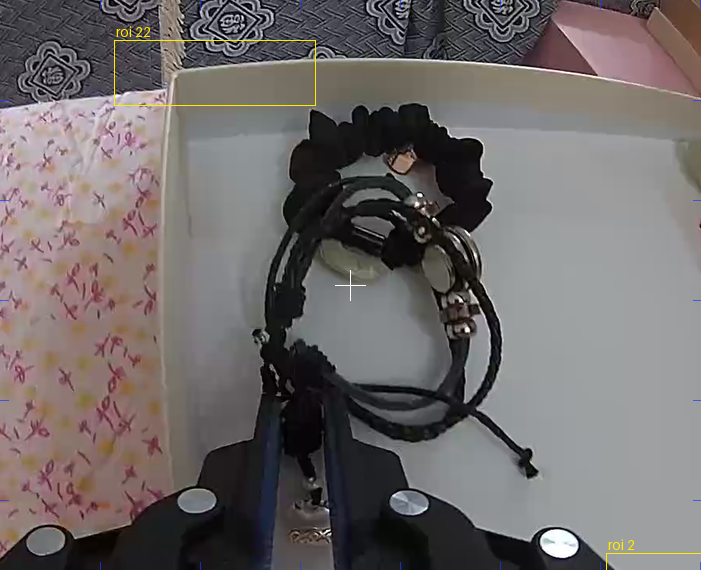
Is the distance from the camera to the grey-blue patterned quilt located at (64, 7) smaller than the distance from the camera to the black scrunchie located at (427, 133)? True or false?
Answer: False.
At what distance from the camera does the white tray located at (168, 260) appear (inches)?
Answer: Around 5 inches.
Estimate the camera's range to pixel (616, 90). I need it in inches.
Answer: Maybe 7 inches.
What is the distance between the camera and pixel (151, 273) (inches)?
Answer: Roughly 6 inches from the viewpoint.
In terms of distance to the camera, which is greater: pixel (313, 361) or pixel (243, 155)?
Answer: I think pixel (243, 155).
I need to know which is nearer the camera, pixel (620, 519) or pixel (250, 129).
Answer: Pixel (620, 519) is closer.
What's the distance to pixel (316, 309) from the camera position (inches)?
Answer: About 6 inches.
